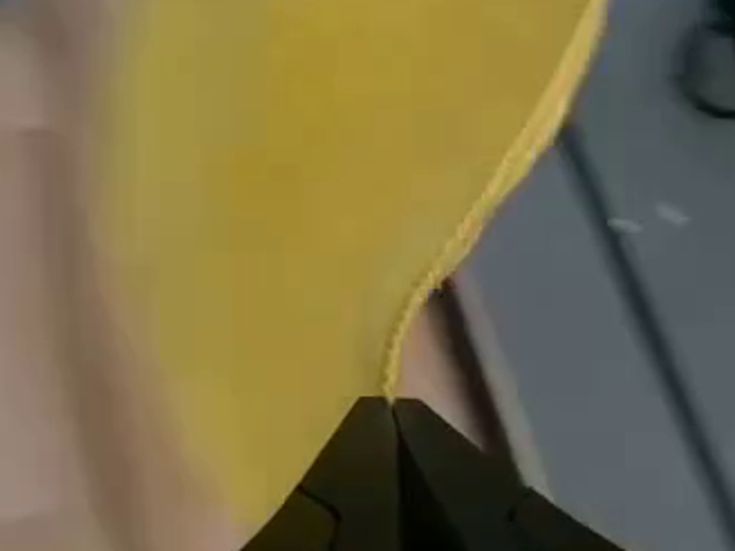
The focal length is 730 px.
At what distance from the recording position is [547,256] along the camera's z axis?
1.931 metres

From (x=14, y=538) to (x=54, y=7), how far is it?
40.3cm

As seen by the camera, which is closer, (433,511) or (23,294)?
(433,511)

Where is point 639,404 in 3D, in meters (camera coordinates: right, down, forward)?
(0.685, 0.327, 1.843)

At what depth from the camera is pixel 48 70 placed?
549 mm

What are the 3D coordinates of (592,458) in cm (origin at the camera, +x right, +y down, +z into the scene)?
(53.5, 43.7, 173.3)

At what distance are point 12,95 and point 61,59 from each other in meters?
0.050

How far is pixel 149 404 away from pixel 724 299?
197.5 centimetres

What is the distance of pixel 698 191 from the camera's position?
2.210m

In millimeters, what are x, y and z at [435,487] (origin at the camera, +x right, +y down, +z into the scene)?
(7, 22, 76)

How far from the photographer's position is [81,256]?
1.649ft

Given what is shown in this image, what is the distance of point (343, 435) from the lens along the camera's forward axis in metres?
0.089

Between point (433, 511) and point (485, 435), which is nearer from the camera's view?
point (433, 511)

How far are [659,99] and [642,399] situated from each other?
3.285ft

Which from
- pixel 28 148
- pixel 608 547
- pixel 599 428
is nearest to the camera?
pixel 608 547

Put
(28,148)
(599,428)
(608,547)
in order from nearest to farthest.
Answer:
(608,547) → (28,148) → (599,428)

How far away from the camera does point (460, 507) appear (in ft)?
0.234

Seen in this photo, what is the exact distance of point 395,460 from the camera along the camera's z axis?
8.3cm

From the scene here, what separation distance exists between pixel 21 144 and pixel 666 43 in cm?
235.2

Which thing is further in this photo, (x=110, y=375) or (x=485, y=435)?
(x=485, y=435)

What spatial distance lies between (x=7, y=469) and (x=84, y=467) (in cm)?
4.5

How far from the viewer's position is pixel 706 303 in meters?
2.055

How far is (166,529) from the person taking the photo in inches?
17.88
